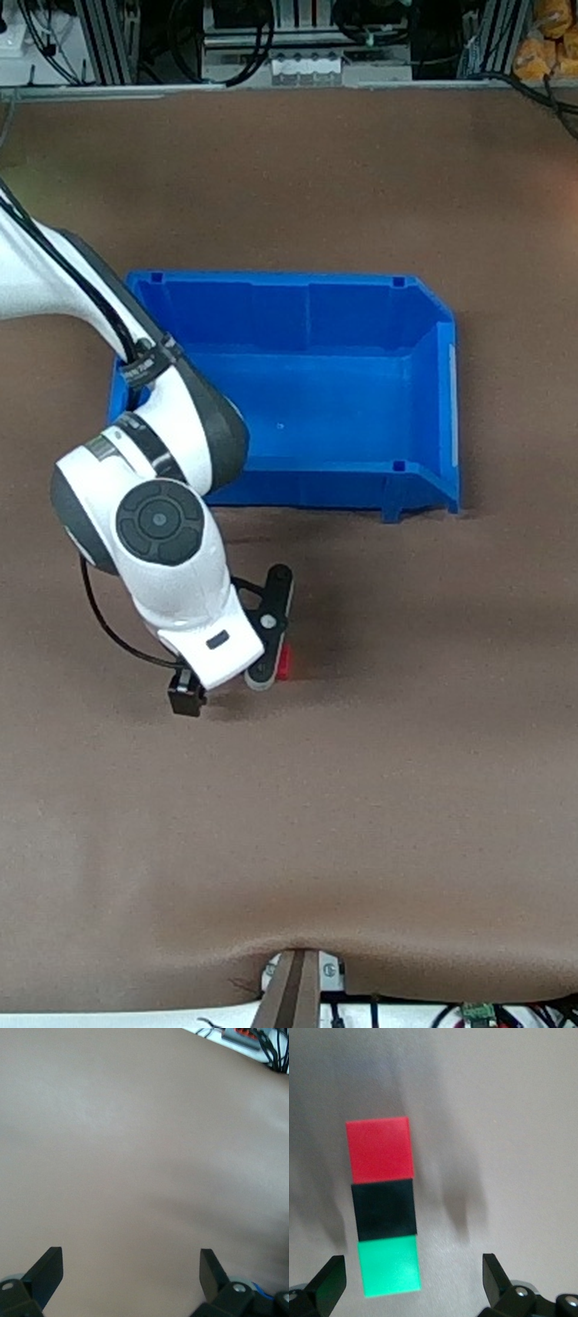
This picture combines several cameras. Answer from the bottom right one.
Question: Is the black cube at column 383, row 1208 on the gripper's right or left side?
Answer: Left.

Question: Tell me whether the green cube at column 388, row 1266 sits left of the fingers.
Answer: Yep.

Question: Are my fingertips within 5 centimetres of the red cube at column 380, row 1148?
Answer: Nope.

